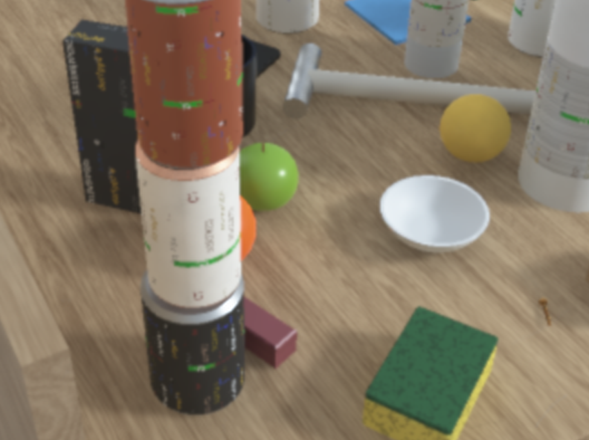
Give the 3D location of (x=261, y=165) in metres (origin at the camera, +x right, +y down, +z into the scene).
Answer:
(-0.029, -0.049, 0.868)

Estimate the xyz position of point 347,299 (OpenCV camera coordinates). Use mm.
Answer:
(44, 67, 827)

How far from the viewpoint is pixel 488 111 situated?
36.49 inches

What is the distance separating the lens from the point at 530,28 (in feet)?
3.584

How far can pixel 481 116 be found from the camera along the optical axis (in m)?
0.924

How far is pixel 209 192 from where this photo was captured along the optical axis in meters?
0.595

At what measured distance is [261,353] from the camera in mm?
769

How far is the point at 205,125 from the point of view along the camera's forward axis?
56.0cm

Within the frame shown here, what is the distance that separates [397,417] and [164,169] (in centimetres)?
25.8

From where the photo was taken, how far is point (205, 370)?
27.36 inches

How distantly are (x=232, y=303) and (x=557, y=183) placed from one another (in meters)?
0.374

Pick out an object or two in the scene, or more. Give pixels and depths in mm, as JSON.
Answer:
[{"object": "can", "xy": [194, 352], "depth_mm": 680}, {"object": "hammer", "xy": [385, 87], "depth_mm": 1030}]

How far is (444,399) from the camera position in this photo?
70.7 centimetres
